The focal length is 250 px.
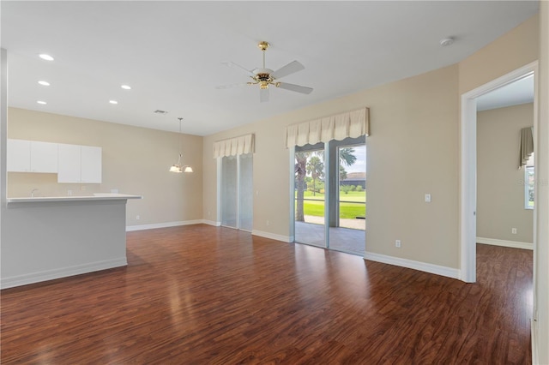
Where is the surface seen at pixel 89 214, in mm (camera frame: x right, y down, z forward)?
(-2796, 487, 3842)

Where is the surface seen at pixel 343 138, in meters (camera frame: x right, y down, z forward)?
(1.30, -0.83, 4.79)

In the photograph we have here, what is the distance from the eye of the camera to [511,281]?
11.3 feet

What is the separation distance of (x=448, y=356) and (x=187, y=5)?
3.72 meters

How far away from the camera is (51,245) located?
354 centimetres

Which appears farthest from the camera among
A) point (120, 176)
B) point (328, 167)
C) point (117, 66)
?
point (120, 176)

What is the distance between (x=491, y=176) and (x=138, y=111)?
26.5 feet

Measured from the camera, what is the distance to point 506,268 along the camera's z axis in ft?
13.0

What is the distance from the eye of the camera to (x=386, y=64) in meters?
3.56

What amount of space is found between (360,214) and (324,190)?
1069mm

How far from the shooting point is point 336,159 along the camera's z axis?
5594 millimetres

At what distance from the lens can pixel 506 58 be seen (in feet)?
9.20

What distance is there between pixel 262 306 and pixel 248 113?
14.6 feet

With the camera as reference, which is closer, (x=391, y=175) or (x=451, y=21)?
(x=451, y=21)

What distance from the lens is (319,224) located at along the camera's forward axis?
19.5 ft

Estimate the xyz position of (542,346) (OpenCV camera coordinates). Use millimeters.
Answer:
(1472, 902, 1395)

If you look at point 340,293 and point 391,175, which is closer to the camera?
point 340,293

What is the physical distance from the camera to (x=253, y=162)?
22.7ft

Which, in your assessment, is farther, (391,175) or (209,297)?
(391,175)

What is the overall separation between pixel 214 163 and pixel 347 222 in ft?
15.2

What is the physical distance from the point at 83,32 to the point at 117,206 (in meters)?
2.46

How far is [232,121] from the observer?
6.75 metres

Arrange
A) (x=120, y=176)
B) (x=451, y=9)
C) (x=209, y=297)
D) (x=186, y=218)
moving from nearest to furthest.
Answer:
(x=451, y=9) → (x=209, y=297) → (x=120, y=176) → (x=186, y=218)
